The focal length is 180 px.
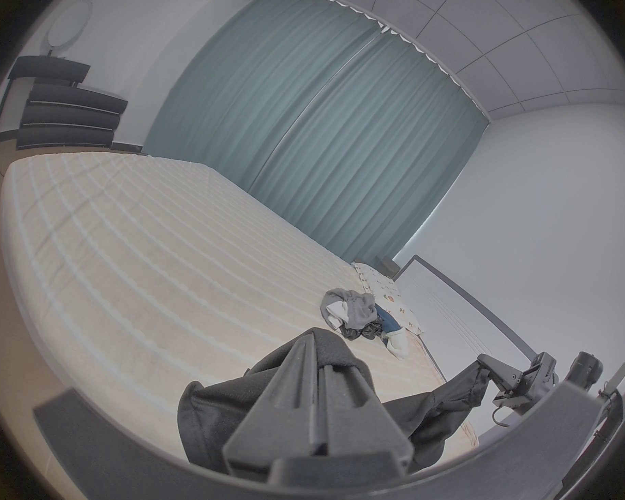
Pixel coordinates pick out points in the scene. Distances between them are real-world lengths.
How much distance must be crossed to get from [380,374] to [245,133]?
2.098 m

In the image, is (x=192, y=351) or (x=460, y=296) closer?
(x=192, y=351)

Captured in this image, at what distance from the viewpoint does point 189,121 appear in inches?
57.04

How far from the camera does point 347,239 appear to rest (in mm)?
1841

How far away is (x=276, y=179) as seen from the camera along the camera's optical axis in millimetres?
1662

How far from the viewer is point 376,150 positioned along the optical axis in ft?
5.028

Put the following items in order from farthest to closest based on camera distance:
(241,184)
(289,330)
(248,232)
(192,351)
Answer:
(241,184), (248,232), (289,330), (192,351)

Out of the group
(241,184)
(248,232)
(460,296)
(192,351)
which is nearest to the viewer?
(192,351)

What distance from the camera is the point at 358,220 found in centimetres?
177.3

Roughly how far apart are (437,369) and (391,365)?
18.06 inches

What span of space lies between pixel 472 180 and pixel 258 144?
7.111 ft

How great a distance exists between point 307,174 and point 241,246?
4.034ft

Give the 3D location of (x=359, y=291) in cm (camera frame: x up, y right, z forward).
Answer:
(-26.9, 30.3, 111.5)

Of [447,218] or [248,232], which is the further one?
[447,218]

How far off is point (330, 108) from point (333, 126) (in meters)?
0.188

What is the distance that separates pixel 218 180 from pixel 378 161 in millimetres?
1457

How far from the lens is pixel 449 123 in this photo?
1363 millimetres

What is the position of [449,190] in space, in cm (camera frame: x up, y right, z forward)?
(66.6, 151.7, 159.5)

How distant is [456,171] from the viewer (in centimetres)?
153.8

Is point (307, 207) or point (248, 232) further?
point (307, 207)

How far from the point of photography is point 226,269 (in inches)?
20.03

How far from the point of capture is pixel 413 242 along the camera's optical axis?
1.717 meters

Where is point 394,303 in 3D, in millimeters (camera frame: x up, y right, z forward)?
(-343, 518, 1034)
